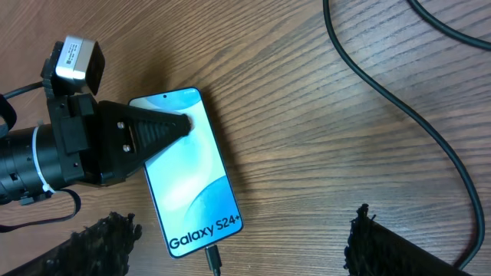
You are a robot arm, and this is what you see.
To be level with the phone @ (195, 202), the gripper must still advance 11.9 centimetres.
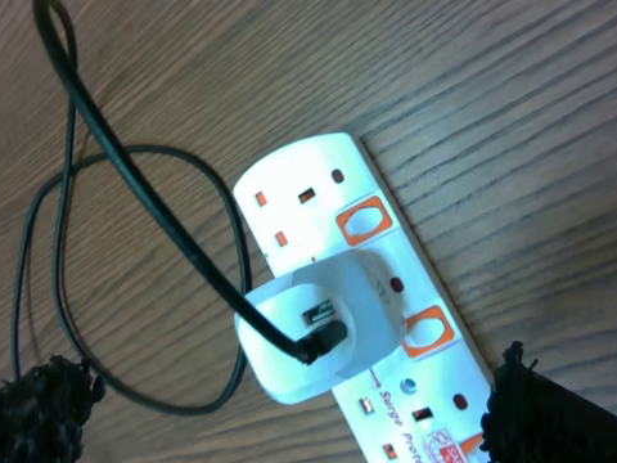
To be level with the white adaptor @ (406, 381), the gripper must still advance 6.7 centimetres.
